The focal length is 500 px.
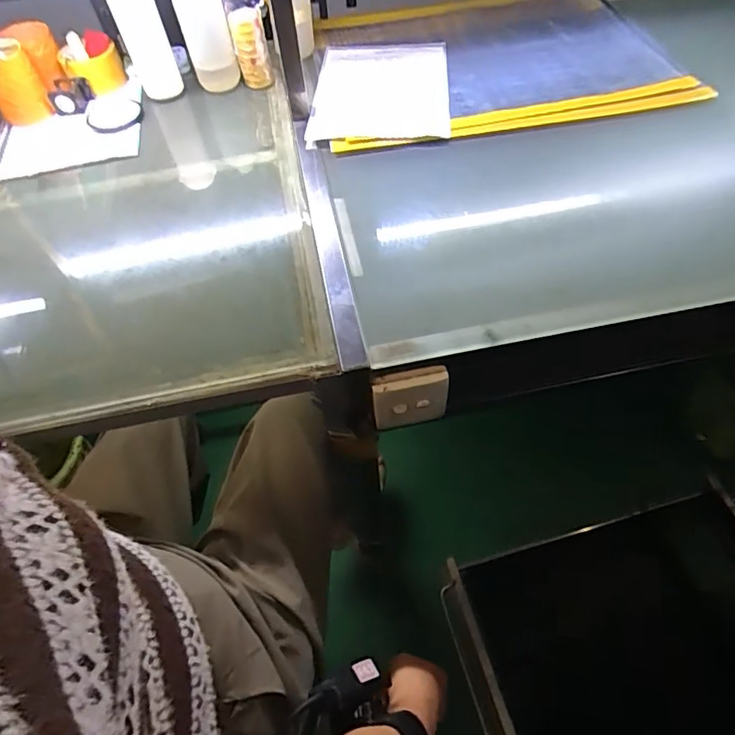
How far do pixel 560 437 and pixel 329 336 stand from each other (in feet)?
3.405

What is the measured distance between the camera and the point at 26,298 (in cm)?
94.4

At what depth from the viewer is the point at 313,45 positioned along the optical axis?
89.0cm

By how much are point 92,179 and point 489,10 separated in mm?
782

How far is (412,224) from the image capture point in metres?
1.044

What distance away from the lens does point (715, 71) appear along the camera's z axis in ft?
3.056

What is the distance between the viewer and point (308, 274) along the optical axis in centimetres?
60.5

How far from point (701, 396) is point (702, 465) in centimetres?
17.1

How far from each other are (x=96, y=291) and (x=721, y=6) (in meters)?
1.313

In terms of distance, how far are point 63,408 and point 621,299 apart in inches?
24.20

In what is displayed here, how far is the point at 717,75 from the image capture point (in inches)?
36.71

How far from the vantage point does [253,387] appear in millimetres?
534

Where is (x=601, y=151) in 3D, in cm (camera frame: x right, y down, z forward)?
(37.6, -34.6, 80.7)

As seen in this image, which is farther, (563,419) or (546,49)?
(563,419)

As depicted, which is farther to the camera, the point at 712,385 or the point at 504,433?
the point at 504,433

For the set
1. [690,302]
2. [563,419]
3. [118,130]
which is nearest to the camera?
[690,302]

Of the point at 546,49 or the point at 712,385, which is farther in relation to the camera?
the point at 712,385

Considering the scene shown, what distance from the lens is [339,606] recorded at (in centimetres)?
110.1

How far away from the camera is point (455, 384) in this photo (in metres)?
0.588

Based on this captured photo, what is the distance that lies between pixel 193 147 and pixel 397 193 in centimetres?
33.9

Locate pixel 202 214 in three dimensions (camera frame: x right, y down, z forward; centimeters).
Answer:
(-24.2, -22.5, 73.8)

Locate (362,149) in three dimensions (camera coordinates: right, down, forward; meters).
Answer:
(-0.007, -0.320, 0.737)

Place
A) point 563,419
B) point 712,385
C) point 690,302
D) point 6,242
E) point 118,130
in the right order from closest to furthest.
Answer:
point 690,302
point 118,130
point 6,242
point 712,385
point 563,419
